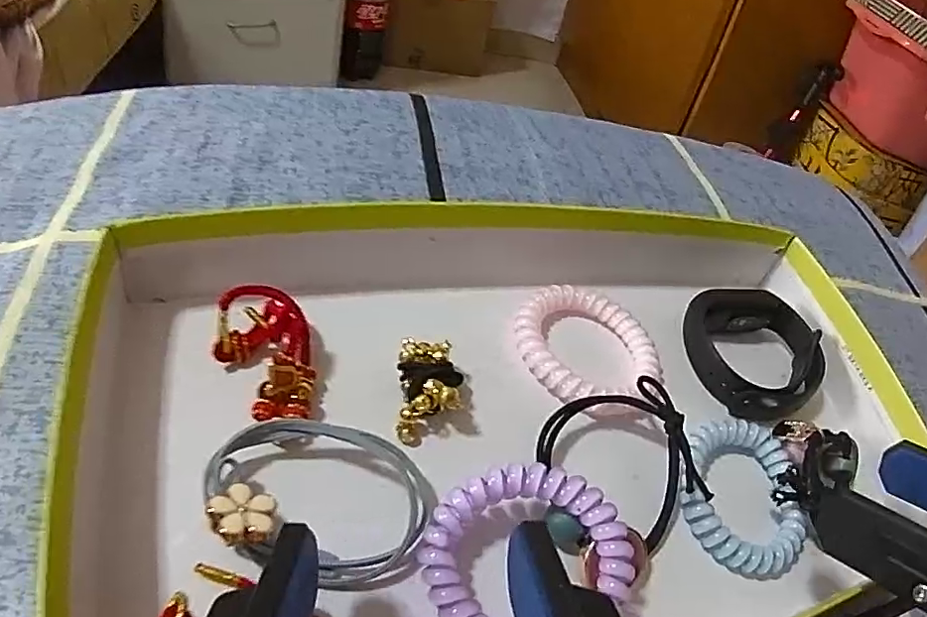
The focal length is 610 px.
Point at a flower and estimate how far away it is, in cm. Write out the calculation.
Location: (239, 516)
Opposite edges: (206, 514), (275, 514)
Size in pixels = 275 − 206 = 69 px
True size ≈ 1.7 cm
Distance from the camera = focal length × true size ÷ size in pixels = 610 × 1.7 ÷ 69 = 15.0 cm
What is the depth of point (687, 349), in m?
0.209
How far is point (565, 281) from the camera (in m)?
0.225
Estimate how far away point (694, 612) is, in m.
0.152
